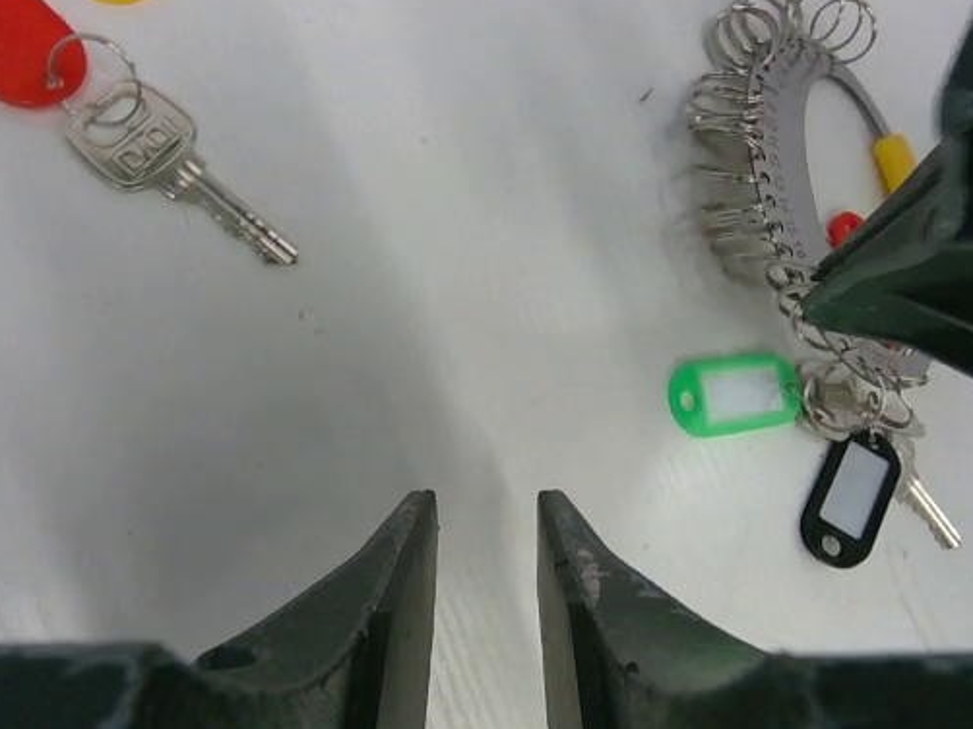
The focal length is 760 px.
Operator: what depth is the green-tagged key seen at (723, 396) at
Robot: 0.218m.
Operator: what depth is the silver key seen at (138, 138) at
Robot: 0.161m.
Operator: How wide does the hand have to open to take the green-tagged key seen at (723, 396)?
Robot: 0.022m.
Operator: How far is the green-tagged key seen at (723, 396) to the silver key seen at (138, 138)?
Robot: 0.163m.
